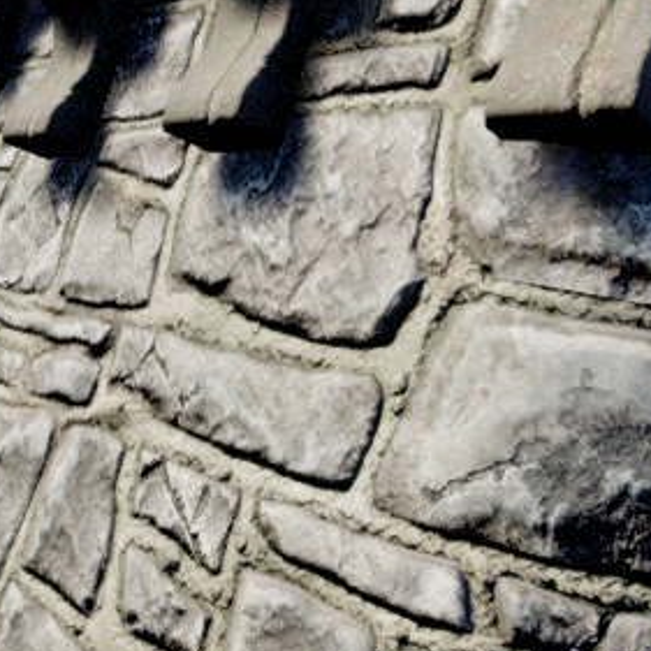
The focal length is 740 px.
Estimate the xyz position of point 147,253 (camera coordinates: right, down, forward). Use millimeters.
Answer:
(-500, -222, 2264)

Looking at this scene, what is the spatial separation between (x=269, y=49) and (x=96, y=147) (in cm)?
98

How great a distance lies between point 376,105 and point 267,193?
39 cm

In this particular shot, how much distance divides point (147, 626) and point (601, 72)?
1586 millimetres

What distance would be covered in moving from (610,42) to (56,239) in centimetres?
200

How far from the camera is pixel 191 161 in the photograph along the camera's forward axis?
2216 millimetres

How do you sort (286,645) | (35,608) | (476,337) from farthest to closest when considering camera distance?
(35,608)
(286,645)
(476,337)

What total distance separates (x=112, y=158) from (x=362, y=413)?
4.72 feet

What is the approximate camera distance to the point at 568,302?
1336mm

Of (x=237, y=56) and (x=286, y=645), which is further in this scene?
(x=237, y=56)

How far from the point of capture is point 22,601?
229cm

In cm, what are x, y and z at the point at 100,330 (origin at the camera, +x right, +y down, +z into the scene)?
(-64, 0, 234)

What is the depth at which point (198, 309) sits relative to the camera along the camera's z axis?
204 centimetres

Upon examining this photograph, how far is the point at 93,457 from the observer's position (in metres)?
2.21

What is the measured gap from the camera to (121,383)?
2.20 metres

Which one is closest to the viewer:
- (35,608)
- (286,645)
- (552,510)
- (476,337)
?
(552,510)

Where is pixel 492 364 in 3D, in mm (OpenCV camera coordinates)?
(318, 70, 1377)

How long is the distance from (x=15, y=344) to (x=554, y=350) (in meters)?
1.96

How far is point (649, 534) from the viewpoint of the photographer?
1238 mm

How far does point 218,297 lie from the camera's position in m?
1.98

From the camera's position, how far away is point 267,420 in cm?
176

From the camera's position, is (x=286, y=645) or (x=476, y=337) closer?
(x=476, y=337)
